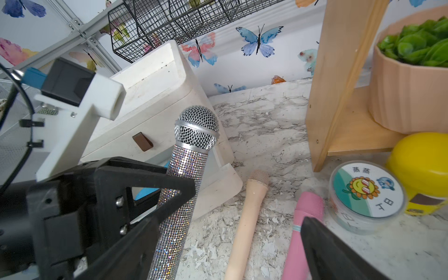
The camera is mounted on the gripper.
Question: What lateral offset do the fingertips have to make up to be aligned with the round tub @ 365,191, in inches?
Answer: Right: 7.8 in

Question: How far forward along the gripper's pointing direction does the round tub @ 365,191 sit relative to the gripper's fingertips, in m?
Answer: Around 0.106 m

